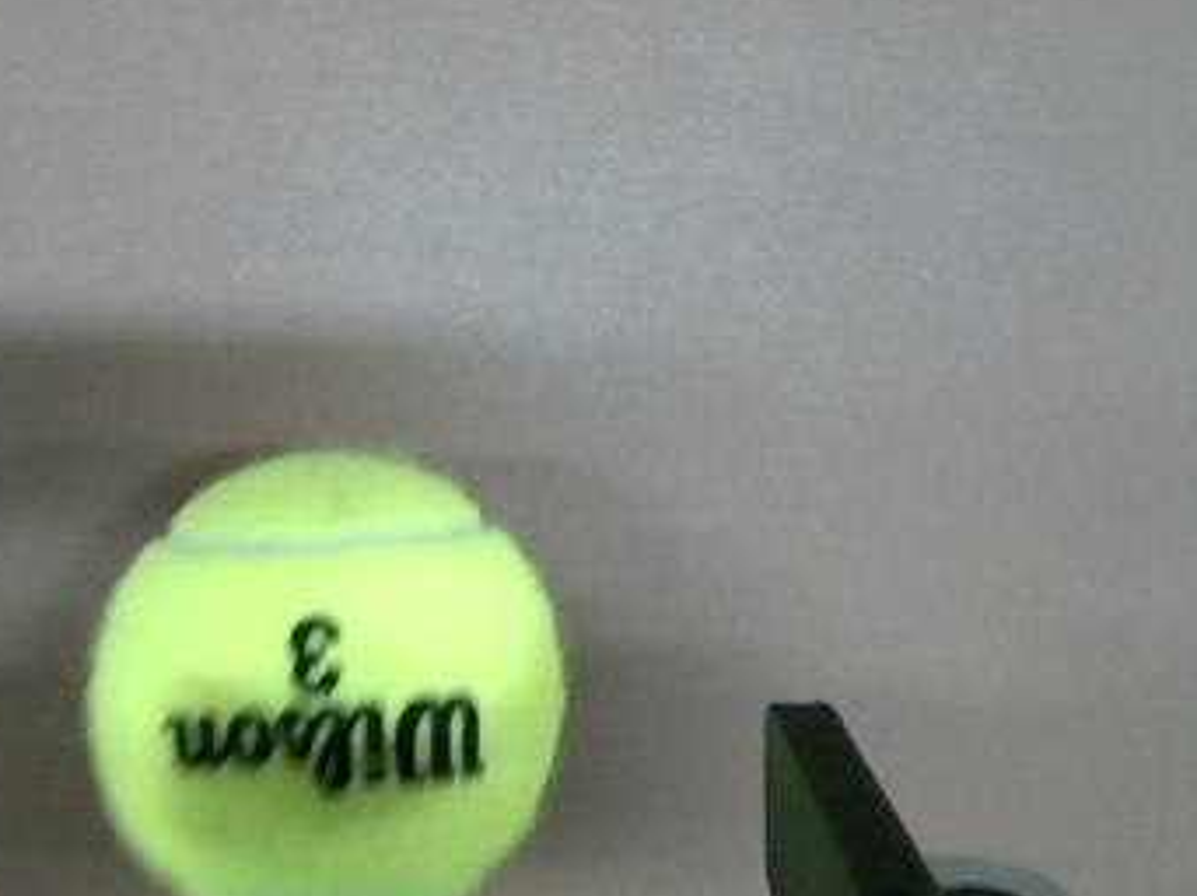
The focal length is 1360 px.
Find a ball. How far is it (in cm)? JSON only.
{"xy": [330, 698], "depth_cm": 16.8}
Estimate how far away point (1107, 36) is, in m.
0.243
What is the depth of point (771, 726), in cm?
14.5
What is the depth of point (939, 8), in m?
0.241
